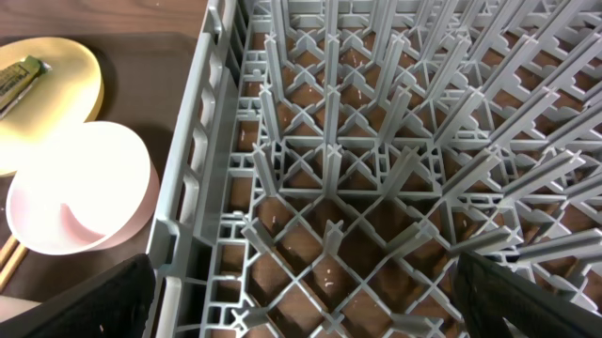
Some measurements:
The spot at pixel [260, 231] from the spot at pixel [74, 243], distance in centimeters? Answer in JSON.
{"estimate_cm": 17.9}
Could you estimate how far the spot at pixel [65, 112] is from the camera in centimeters? Answer in JSON.
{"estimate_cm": 33.9}
Can you tell how much farther the camera is from the spot at pixel [182, 52] than from the spot at pixel [116, 318] in centimeters? Answer in JSON.
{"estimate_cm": 29.5}
What's the straight distance from the spot at pixel [116, 318] over to the spot at pixel [254, 176] in centimeters? Answer in JSON.
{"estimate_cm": 21.4}
Is the spot at pixel [254, 176] less than 42 centimeters out from the lens? Answer in JSON.
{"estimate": true}
Can you measure the spot at pixel [182, 52] to the spot at pixel [65, 112] in centimeters? Answer in JSON.
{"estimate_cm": 14.7}
Camera-to-spot at pixel [74, 243] range in centimeters? Answer in JSON.
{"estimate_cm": 26.1}
Which of the spot at pixel [466, 38] and the spot at pixel [260, 231] is at the greater distance from the camera? Answer in JSON.
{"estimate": "spot at pixel [466, 38]"}
